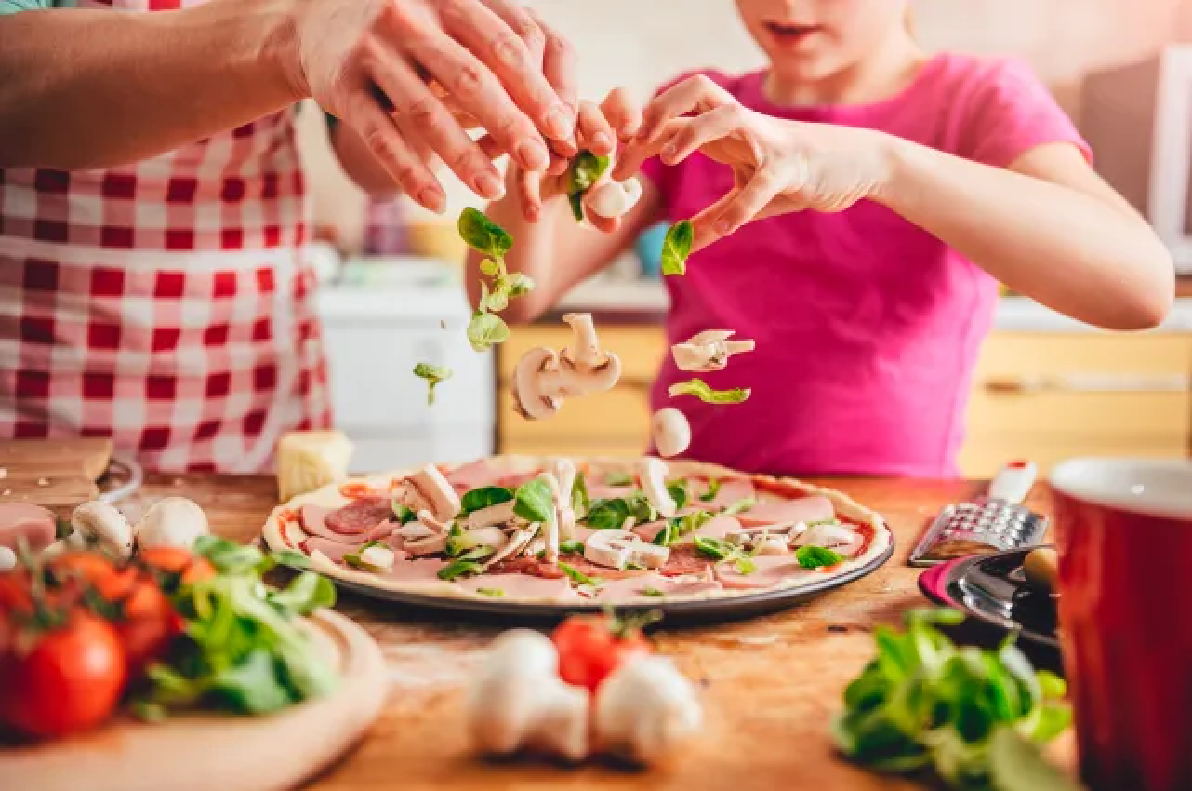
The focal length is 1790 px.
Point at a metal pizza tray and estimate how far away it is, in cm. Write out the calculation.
Location: (668, 609)
Opposite edges: (339, 587), (891, 553)
Apparent size = sqrt((891 - 339)**2 + (587 - 553)**2) = 553 px
Real size ~ 25.7 cm
Distance = focal length * real size / apparent size = 1790 * 25.7 / 553 = 83.2 cm
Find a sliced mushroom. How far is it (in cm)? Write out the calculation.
Location: (564, 371)
Opposite edges: (514, 404), (599, 347)
Apparent size = sqrt((599 - 514)**2 + (404 - 347)**2) = 102 px
Real size ~ 5.6 cm
Distance = focal length * real size / apparent size = 1790 * 5.6 / 102 = 98.3 cm
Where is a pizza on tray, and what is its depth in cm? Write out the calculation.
Location: (577, 529)
Opposite edges: (264, 529), (889, 535)
Apparent size = sqrt((889 - 264)**2 + (535 - 529)**2) = 625 px
Real size ~ 33.1 cm
Distance = focal length * real size / apparent size = 1790 * 33.1 / 625 = 94.8 cm
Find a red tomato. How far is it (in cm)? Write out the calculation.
Location: (596, 648)
Opposite edges: (558, 657), (644, 637)
Apparent size = sqrt((644 - 558)**2 + (657 - 637)**2) = 88 px
Real size ~ 3.5 cm
Distance = focal length * real size / apparent size = 1790 * 3.5 / 88 = 71.2 cm
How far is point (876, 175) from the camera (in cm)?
104.6
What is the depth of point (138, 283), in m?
1.276
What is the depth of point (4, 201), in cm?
124.7
